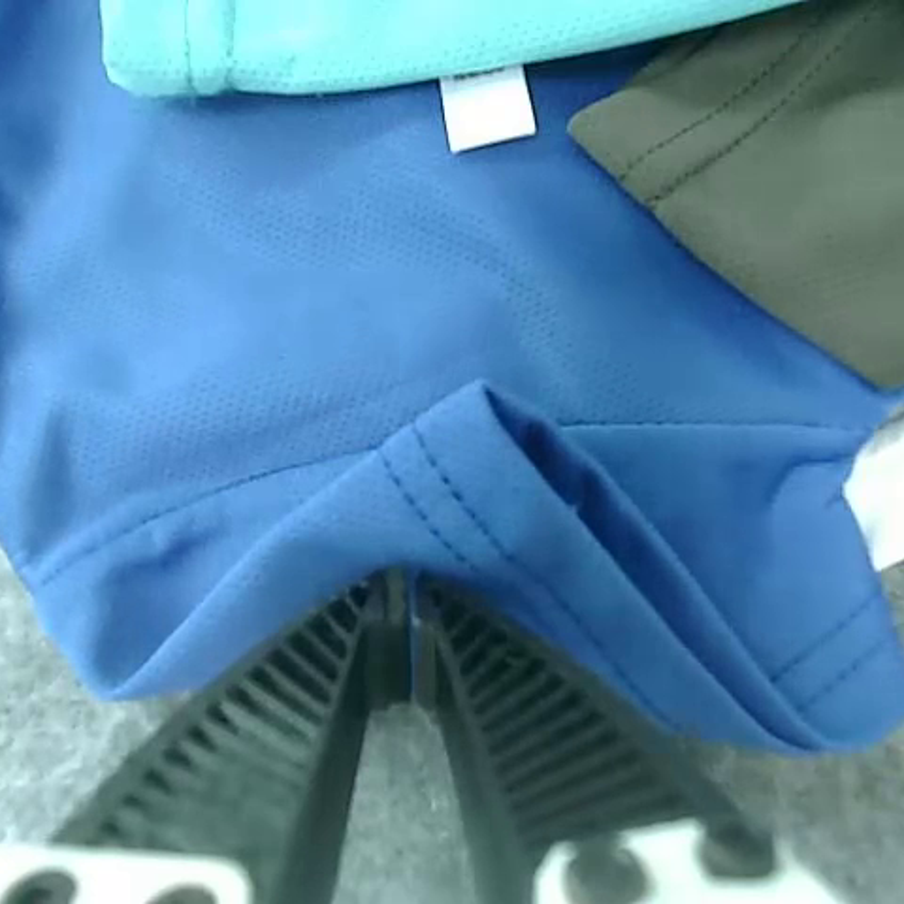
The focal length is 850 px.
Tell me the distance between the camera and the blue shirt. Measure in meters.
Around 0.132 metres.
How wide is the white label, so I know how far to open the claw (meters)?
Around 0.014 metres.
